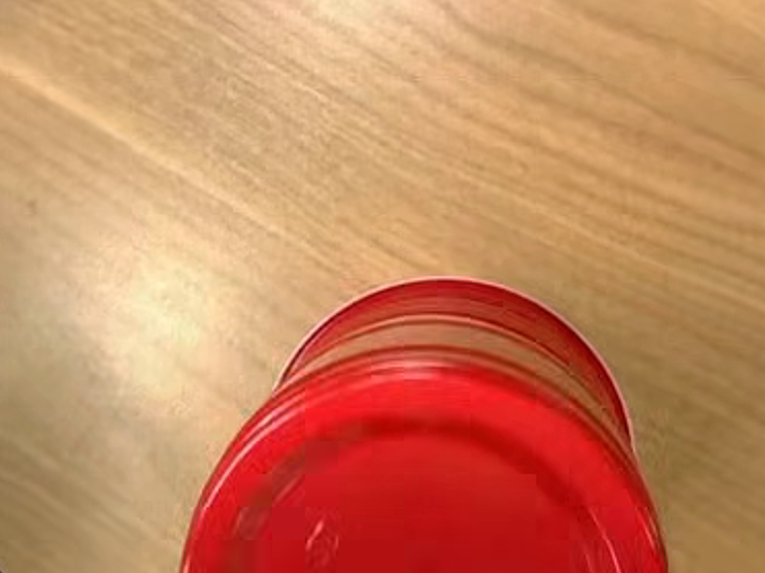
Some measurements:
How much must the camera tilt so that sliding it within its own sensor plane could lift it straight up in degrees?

roughly 83°

